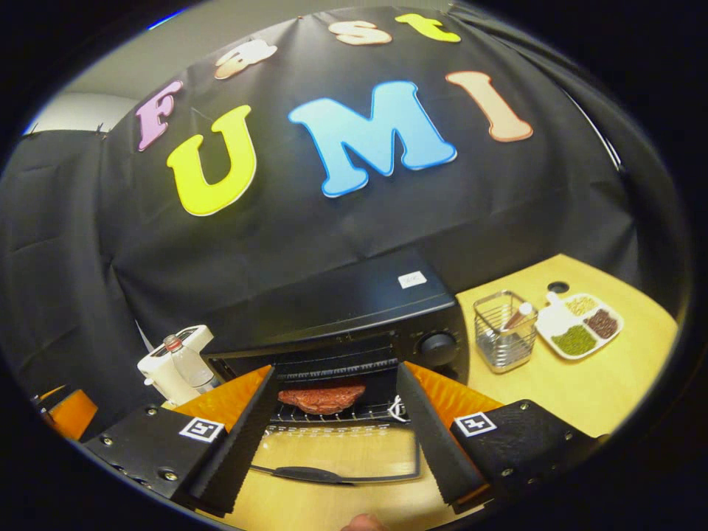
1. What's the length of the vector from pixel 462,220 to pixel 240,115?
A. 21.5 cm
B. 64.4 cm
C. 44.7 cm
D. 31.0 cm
B. 64.4 cm
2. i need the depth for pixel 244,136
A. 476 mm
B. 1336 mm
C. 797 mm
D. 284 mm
A. 476 mm
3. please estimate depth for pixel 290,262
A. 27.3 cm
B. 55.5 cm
B. 55.5 cm
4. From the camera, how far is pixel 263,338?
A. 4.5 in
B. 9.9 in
B. 9.9 in
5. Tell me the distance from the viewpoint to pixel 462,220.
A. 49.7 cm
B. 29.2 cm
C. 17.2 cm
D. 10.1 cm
A. 49.7 cm
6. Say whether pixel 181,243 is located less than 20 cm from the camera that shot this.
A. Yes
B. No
B. No
